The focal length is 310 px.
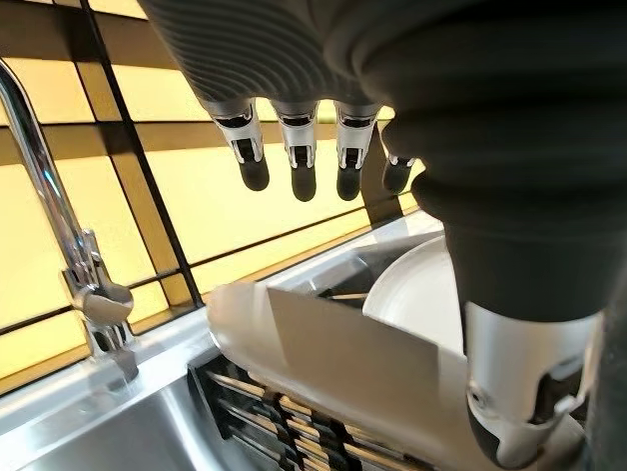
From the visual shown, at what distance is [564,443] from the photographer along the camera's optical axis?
0.269 feet

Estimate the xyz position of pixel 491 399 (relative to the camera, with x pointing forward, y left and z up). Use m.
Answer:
(0.074, -0.044, -0.040)

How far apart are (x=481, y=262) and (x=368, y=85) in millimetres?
43

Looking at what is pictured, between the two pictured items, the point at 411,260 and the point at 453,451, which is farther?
the point at 411,260

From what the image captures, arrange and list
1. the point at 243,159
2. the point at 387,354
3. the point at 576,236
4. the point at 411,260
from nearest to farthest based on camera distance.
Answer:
the point at 576,236 → the point at 387,354 → the point at 243,159 → the point at 411,260

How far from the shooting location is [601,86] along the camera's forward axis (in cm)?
4.8

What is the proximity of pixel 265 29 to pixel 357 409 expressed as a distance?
107mm

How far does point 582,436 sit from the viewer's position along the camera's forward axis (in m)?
0.080

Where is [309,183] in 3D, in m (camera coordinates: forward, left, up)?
(0.207, 0.003, 0.034)

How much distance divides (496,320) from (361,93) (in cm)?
7.4

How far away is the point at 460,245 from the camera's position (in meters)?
0.064

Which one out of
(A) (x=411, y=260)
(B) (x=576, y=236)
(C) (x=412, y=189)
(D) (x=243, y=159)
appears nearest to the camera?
(B) (x=576, y=236)

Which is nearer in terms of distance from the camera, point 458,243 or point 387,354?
point 458,243

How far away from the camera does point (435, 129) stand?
0.198ft

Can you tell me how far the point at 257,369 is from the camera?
117 millimetres

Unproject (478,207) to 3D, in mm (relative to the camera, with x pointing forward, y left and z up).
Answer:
(58, -31, 5)

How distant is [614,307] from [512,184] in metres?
0.055

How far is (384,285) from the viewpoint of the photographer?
0.316 meters

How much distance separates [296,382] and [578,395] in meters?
0.079

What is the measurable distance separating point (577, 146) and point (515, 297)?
28 millimetres

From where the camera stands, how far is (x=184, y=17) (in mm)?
73

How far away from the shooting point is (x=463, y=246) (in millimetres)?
64

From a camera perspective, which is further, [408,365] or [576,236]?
[408,365]
